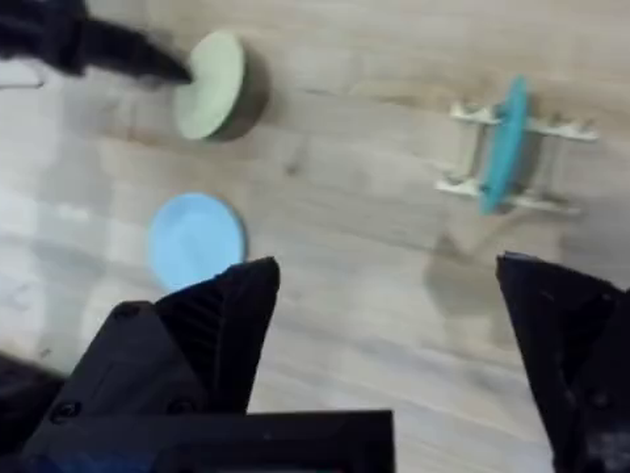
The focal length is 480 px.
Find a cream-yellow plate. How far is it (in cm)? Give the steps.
Pixel: (205, 99)
Edges: (189, 138), (232, 33)
Size in pixels = √((232 - 189)² + (138 - 33)²) = 113 px
True size ≈ 11.5 cm
Depth = focal length · true size / size in pixels = 480 · 11.5 / 113 = 48.8 cm
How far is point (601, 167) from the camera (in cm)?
42.8
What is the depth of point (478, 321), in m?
0.45
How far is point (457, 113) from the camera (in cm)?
44.3
